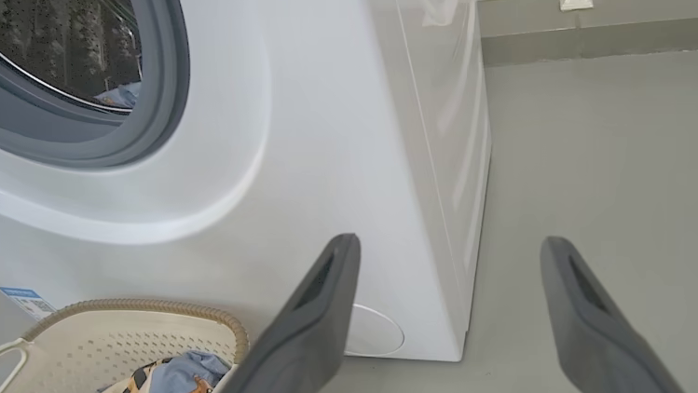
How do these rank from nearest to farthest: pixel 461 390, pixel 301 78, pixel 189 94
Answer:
pixel 301 78 → pixel 189 94 → pixel 461 390

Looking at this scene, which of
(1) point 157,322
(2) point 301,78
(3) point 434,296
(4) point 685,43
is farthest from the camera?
(4) point 685,43

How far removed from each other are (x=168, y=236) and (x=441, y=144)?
26.5 cm

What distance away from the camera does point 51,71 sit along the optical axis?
1.717 feet

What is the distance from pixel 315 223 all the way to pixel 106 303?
0.991 ft

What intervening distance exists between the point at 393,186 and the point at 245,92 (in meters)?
0.121

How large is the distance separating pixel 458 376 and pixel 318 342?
0.459 meters

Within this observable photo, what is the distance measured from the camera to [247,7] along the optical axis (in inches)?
11.21

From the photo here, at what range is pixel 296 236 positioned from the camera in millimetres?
401

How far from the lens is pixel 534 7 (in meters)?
0.965

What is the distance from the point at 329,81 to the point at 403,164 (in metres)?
0.074

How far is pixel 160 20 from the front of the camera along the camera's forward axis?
31.1 cm

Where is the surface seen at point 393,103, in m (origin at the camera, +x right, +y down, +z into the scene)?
(0.027, -0.058, 0.284)

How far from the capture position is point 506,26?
93.5cm

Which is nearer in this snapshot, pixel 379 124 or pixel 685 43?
pixel 379 124

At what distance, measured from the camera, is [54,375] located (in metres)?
0.563

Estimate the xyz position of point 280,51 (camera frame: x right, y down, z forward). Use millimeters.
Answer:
(-41, -86, 281)

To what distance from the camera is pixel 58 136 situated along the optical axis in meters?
0.446

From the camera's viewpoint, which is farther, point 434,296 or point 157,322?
point 157,322

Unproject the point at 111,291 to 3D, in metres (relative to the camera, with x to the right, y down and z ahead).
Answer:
(-0.260, 0.105, 0.566)

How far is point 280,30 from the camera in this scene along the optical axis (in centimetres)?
27.1

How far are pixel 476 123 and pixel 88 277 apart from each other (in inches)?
18.89

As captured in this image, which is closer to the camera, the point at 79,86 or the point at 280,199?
the point at 280,199
